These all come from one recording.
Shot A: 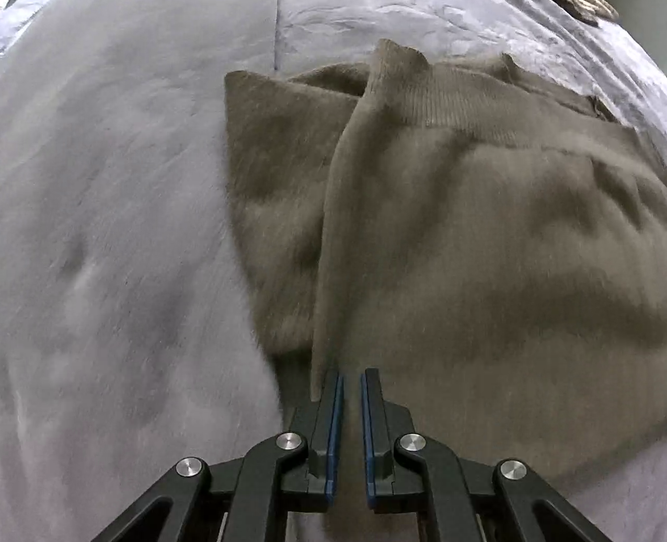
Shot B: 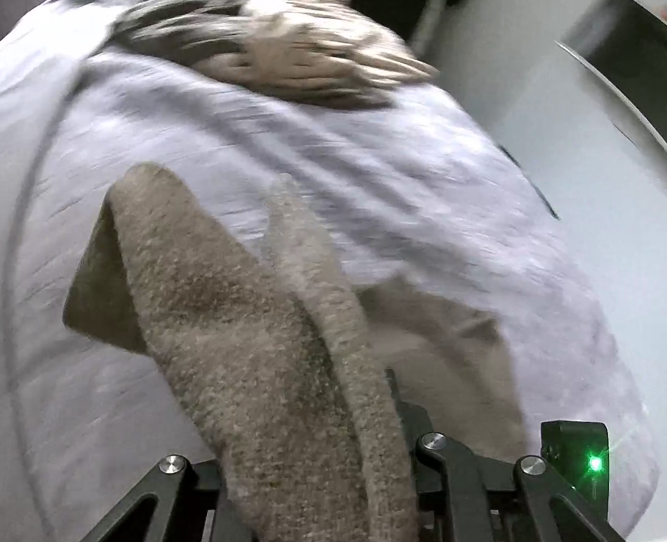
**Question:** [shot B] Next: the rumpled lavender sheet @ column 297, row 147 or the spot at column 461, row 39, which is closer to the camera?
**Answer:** rumpled lavender sheet @ column 297, row 147

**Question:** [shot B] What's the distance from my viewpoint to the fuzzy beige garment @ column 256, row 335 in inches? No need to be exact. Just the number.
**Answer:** 3

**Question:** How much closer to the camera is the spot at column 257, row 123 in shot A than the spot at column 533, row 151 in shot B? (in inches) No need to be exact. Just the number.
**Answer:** 34

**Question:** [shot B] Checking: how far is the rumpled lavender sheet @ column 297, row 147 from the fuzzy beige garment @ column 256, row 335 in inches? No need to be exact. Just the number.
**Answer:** 13

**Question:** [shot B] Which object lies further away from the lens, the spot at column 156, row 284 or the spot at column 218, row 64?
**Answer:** spot at column 218, row 64

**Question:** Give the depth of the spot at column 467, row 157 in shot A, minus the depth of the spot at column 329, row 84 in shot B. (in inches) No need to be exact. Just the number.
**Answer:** -12

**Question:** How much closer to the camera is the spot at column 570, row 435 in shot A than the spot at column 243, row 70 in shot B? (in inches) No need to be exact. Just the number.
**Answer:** 12

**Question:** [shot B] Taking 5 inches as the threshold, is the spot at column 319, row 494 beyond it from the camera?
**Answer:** No.

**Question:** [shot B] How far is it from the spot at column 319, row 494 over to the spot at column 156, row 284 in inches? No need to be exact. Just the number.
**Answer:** 3

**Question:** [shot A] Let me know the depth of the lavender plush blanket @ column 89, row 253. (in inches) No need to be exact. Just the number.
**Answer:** 5

